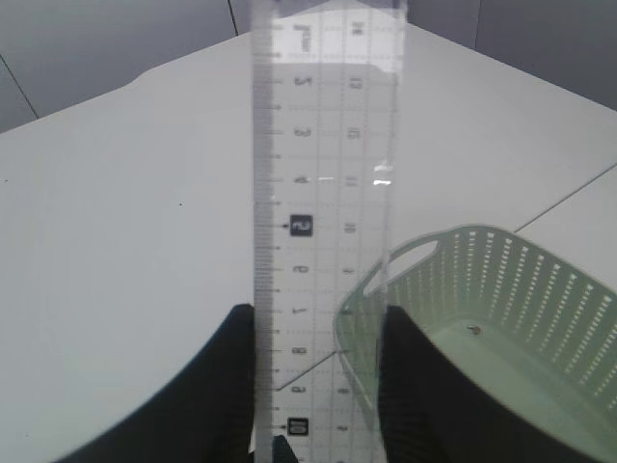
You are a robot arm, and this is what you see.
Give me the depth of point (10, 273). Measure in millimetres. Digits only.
483

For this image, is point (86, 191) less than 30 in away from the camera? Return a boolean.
true

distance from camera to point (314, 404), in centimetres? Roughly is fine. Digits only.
12

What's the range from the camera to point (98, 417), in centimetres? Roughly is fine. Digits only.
36

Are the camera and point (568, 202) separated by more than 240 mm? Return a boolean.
true

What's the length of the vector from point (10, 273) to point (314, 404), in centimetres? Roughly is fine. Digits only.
48

